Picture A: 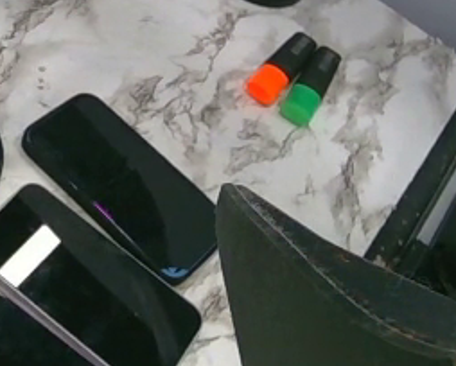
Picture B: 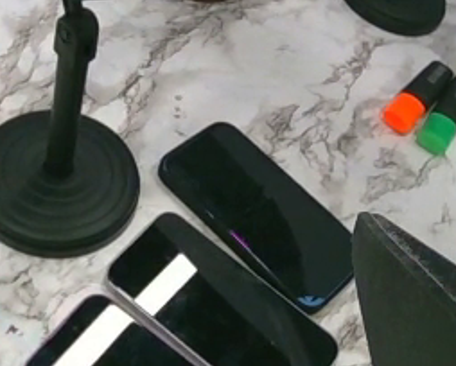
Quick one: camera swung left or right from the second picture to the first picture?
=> right
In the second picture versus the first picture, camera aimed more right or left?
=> left
